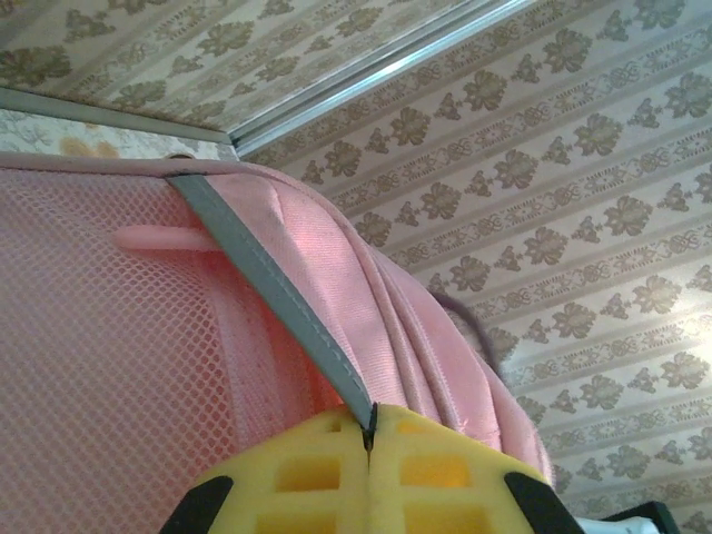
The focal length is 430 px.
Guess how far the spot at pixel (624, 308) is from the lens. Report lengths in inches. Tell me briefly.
Roughly 28.8 in from the viewpoint.
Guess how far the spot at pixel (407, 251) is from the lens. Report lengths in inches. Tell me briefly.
Roughly 31.6 in from the viewpoint.
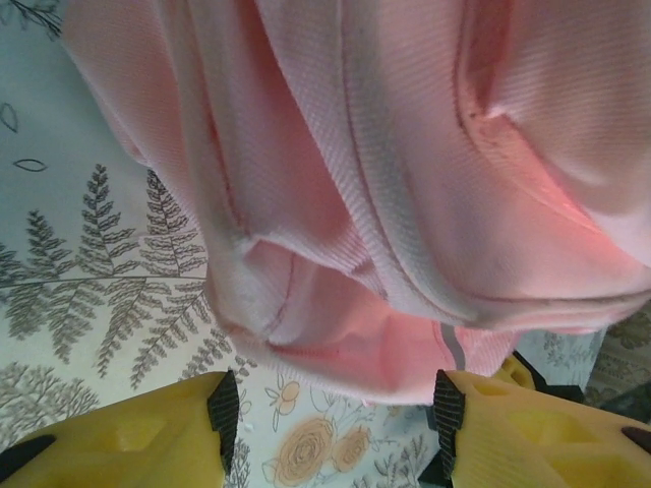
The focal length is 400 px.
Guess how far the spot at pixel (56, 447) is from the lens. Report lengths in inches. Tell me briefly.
Roughly 2.4 in from the viewpoint.
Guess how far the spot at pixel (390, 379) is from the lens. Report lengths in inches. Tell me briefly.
Roughly 4.5 in from the viewpoint.
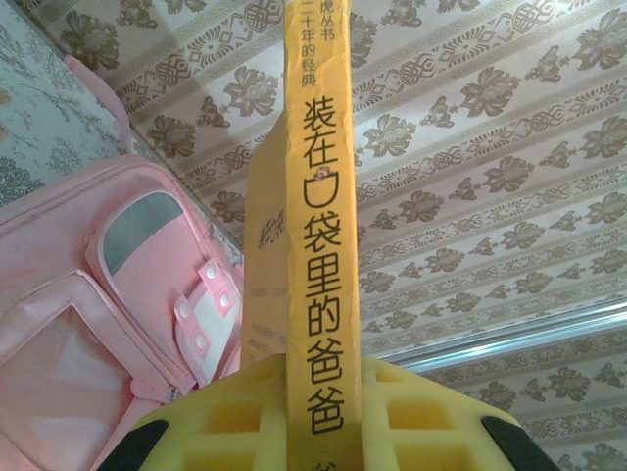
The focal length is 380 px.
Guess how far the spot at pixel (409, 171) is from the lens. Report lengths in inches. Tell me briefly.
Roughly 22.5 in from the viewpoint.
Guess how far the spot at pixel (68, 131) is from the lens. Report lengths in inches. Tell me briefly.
Roughly 15.9 in from the viewpoint.
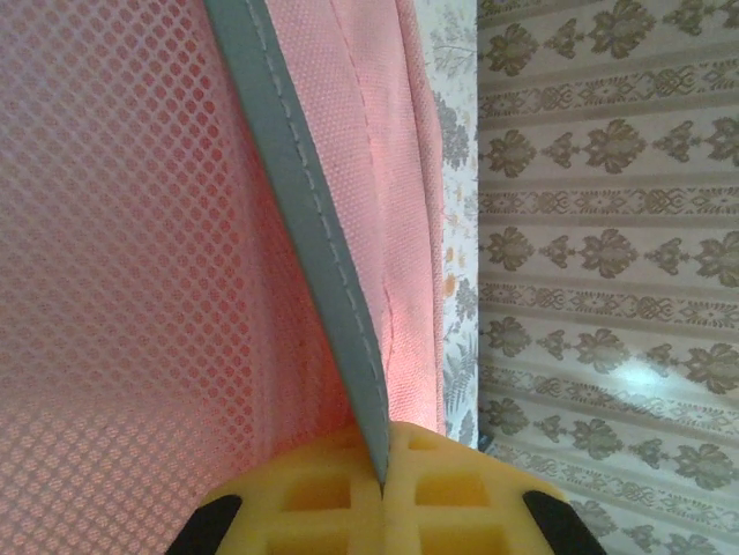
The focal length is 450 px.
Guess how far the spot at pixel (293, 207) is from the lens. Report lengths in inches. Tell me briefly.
Roughly 2.7 in from the viewpoint.
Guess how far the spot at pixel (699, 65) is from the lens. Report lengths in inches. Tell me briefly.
Roughly 20.4 in from the viewpoint.
